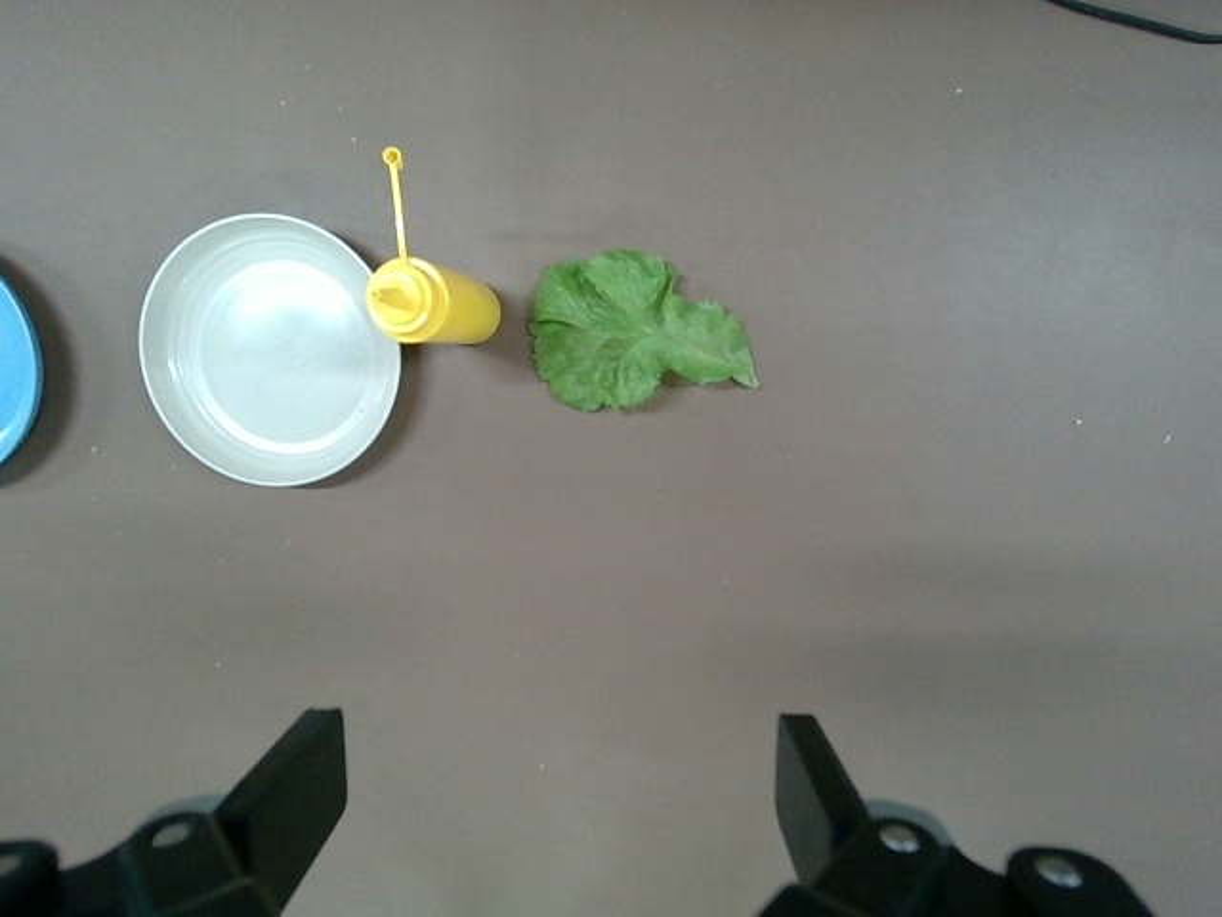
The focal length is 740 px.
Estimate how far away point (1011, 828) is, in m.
0.580
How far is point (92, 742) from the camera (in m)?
0.620
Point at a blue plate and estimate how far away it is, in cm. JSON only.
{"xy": [20, 342], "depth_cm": 55.7}
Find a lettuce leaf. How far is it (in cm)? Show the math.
Position in the image: (613, 325)
Opposite edges: (533, 344), (727, 311)
Size in the image = √((727 - 533)² + (344 - 311)²) = 197 px
Real size ≈ 14.3 cm
Depth = focal length × real size / size in the image = 740 × 14.3 / 197 = 53.7 cm
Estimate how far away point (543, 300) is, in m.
0.538
